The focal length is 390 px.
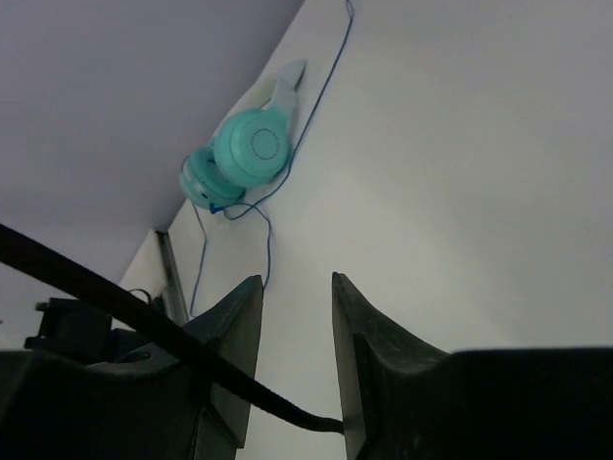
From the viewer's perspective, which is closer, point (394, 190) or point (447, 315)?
point (447, 315)

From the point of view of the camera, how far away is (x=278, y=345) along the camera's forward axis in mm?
349

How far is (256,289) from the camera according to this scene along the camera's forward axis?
0.130 metres

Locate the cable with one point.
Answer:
(93,289)

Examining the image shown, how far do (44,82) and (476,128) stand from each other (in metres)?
0.601

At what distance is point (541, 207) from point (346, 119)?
0.721 feet

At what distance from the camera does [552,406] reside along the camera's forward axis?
0.100 ft

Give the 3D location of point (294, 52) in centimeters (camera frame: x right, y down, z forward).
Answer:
(-1.7, -24.7, 53.8)

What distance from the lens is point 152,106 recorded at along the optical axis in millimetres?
632

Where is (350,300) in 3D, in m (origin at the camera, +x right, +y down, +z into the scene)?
(0.013, 0.021, 0.113)

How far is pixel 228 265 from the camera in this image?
471 millimetres

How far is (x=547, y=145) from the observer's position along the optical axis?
0.226 metres

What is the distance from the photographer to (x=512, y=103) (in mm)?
254

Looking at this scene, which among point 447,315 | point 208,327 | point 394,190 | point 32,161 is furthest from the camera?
point 32,161

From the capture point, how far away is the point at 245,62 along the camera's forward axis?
2.131ft

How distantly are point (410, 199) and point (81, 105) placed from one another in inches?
21.66

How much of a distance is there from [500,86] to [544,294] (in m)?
0.148

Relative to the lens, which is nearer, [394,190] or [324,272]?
[394,190]
